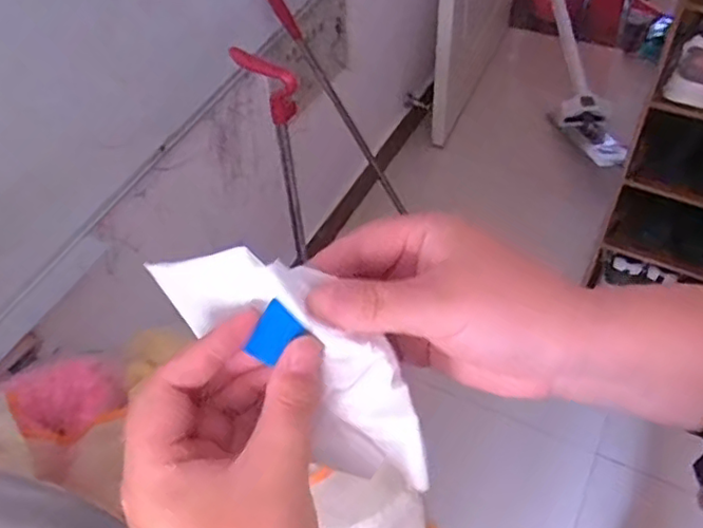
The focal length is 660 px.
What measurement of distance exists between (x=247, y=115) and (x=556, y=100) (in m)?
0.975

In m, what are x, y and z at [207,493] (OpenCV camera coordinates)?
(-0.054, 0.085, 0.246)

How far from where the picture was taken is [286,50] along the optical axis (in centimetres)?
117.4

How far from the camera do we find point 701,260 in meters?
1.320

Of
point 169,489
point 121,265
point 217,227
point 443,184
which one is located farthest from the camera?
point 443,184

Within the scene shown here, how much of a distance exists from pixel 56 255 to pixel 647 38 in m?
1.835

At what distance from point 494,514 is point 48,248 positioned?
852 millimetres

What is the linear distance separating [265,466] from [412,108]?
1.627 meters

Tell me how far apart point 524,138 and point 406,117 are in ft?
1.163

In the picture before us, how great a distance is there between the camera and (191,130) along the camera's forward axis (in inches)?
42.73

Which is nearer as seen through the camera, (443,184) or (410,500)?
(410,500)

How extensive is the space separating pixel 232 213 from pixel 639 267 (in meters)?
0.844

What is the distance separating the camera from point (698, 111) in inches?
43.34

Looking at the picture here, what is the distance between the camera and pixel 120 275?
1045 millimetres

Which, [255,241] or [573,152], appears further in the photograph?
[573,152]

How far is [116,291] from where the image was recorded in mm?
1047

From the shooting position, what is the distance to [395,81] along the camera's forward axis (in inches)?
66.04

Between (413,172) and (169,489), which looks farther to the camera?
(413,172)

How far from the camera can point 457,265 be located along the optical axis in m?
0.290

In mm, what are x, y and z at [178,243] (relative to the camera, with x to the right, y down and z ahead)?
(-299, -36, 1147)

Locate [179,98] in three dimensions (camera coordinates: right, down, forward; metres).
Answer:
(-0.270, -0.260, 1.042)

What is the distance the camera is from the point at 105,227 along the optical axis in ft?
3.264

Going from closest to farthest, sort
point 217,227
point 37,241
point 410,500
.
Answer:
1. point 410,500
2. point 37,241
3. point 217,227
